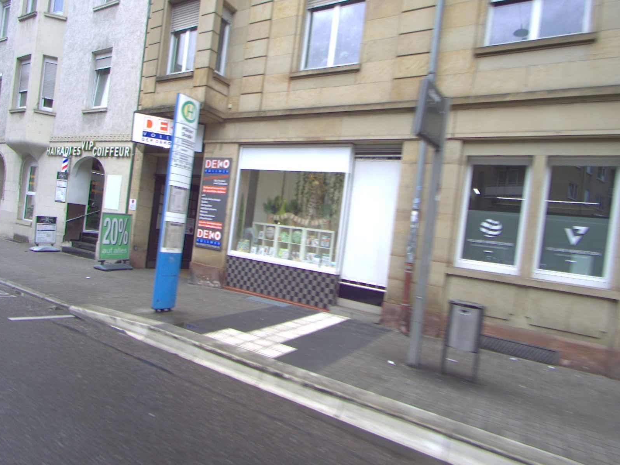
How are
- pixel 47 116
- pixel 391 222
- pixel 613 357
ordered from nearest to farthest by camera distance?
1. pixel 613 357
2. pixel 391 222
3. pixel 47 116

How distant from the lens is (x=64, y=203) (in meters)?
12.7

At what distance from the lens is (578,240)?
6035 millimetres

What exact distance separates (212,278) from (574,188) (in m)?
9.46

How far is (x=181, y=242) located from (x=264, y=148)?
3.40 meters

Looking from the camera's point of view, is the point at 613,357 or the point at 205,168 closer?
the point at 613,357

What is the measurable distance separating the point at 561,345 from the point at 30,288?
934 centimetres

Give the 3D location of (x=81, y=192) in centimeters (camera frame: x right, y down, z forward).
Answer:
(-788, -131, 1300)

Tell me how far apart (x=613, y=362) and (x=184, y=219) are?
675cm

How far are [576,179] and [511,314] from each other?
5867mm

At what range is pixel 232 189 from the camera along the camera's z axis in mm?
9160

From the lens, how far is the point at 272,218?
971 cm

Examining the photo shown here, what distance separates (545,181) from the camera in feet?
20.1

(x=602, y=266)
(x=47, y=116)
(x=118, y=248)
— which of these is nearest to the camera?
(x=602, y=266)

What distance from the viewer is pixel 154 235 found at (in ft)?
37.6

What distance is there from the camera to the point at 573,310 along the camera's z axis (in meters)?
5.76

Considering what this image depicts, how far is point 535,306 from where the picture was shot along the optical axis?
6.01 m

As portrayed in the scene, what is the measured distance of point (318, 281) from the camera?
26.0ft

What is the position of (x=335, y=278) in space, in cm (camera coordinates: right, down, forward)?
(52, 90, 776)

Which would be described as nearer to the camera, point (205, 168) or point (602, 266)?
point (602, 266)

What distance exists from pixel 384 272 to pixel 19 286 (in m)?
7.15

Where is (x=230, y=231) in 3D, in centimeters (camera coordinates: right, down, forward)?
(-192, -3, 915)

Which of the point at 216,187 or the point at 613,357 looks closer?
the point at 613,357
